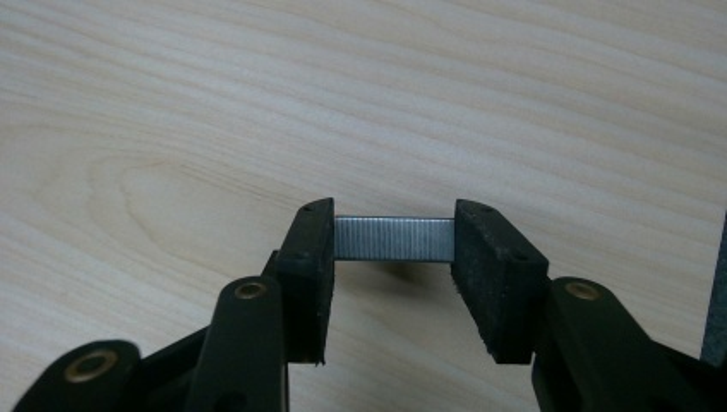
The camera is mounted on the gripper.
How far does the camera sit from the surface at <96, 297>?
Answer:
It's 0.134 meters away.
What's the depth of the surface at <335, 78> in this frame?
Answer:
Estimated at 0.147 meters.
distance the surface at <600, 266> and the surface at <96, 297>
Answer:
Around 0.182 meters, point to point.
Estimate how far from the lens the surface at <360, 158> is.
Answer:
Around 0.141 meters.
Could you estimate how far the surface at <321, 158> is from the camera?
Answer:
0.142 meters, roughly.
Along the viewing direction, how far away is the surface at <194, 266>?
Answer:
Estimated at 0.135 meters.
Can you tell how far the surface at <235, 208> is from the camera?
Answer:
Close to 0.139 meters.
